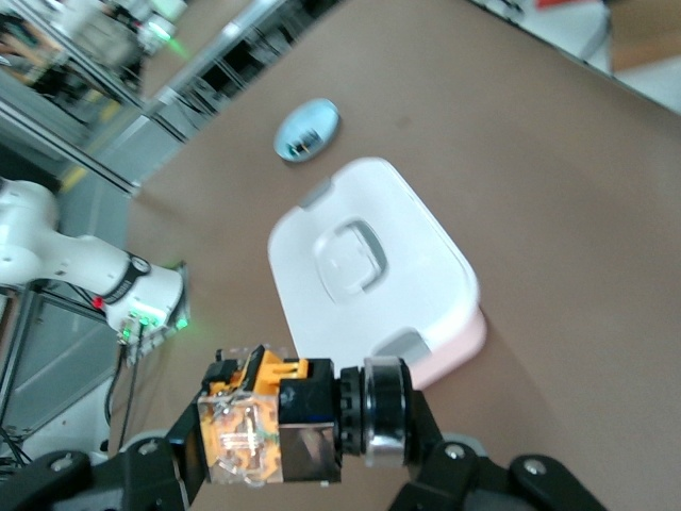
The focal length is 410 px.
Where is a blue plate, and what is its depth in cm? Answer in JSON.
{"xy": [309, 130], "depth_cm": 102.8}
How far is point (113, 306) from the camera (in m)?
0.928
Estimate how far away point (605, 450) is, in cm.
43.7
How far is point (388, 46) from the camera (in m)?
1.050
